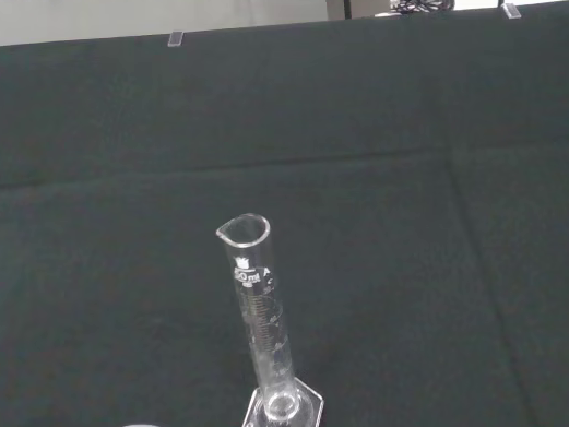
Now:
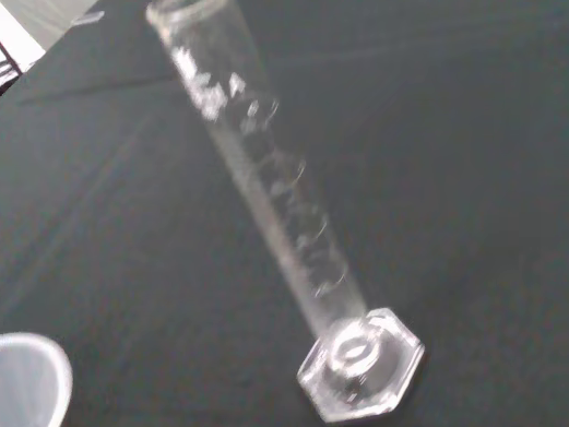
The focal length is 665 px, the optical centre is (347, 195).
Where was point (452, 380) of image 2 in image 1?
[344, 416]
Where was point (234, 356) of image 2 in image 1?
[186, 421]
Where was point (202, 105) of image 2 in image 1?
[245, 282]
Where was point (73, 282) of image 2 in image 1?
[16, 377]
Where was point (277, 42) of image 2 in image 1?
[142, 153]
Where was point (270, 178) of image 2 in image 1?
[270, 315]
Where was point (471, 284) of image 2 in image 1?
[343, 353]
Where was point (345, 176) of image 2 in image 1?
hidden
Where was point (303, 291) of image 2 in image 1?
[266, 373]
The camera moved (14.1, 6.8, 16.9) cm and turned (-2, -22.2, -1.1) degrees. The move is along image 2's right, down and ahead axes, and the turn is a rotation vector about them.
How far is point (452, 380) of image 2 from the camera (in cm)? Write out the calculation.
Match in image 1: (344, 416)
Lens distortion: small
With the camera's turn undone = (344, 416) rotated by (2, 22.2, 1.1) degrees = (609, 408)
Disparity in x = 609 - 452 = 157 px
Pixels from centre = 609 - 347 = 262 px
Depth = (focal length * move right - pixels from centre * move ahead) / disparity = (665 * 14.1 - 262 * 16.9) / 157 = (9376.5 - 4427.8) / 157 = 4948.7 / 157 = 31.5 cm
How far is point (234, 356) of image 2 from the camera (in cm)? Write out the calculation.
Match in image 1: (186, 421)
Lens distortion: small
With the camera's turn undone = (186, 421) rotated by (2, 22.2, 1.1) degrees = (444, 391)
Disparity in x = 444 - 234 = 210 px
Pixels from centre = 444 - 347 = 97 px
Depth = (focal length * move right - pixels from centre * move ahead) / disparity = (665 * 14.1 - 97 * 16.9) / 210 = (9376.5 - 1639.3) / 210 = 7737.2 / 210 = 36.8 cm
